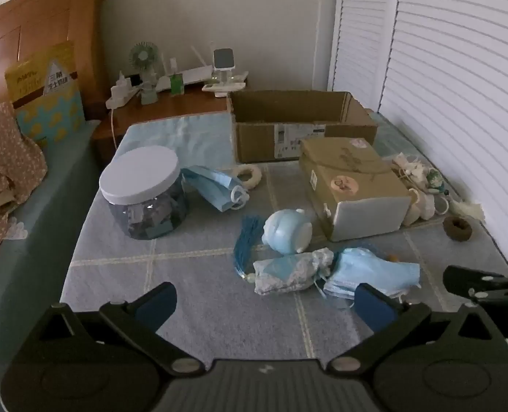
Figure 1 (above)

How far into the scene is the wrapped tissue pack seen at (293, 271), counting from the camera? Looks like 23.3 cm.
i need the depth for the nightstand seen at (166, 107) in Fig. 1 75.0 cm.
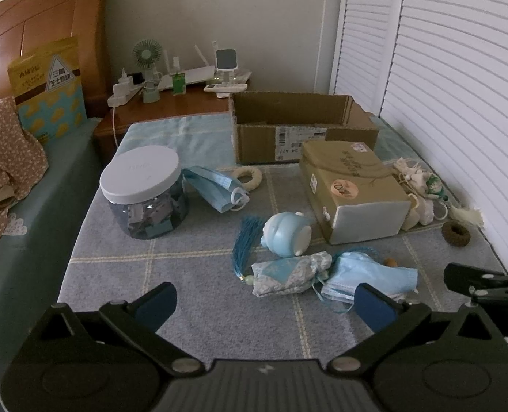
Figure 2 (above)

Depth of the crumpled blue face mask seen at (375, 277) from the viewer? Estimated at 22.2 cm.
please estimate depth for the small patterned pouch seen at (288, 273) Close to 23.6 cm.
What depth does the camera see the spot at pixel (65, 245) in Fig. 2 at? 54.8 cm.
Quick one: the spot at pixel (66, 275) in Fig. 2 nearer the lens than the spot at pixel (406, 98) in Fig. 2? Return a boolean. true
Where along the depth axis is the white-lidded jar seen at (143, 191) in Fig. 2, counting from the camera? Estimated at 26.0 cm.
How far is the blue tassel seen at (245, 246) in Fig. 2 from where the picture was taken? Depth: 29.0 cm.
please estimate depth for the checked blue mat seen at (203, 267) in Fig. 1 About 27.3 cm.
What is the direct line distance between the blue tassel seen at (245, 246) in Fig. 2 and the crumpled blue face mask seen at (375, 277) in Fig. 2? Just about 13.8 cm.
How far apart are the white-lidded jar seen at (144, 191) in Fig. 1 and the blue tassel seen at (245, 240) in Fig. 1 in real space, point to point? About 11.9 cm apart.
